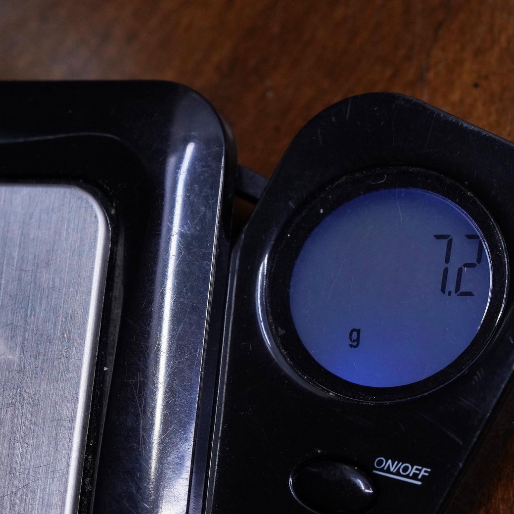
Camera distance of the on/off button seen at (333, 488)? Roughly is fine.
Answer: 122 mm
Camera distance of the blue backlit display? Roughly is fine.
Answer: 128 mm
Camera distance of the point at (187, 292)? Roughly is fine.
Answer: 132 mm
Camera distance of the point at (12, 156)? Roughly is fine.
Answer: 142 mm
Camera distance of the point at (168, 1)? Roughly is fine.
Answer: 169 mm
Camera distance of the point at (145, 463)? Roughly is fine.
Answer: 127 mm
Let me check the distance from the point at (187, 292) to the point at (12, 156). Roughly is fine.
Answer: 29 mm
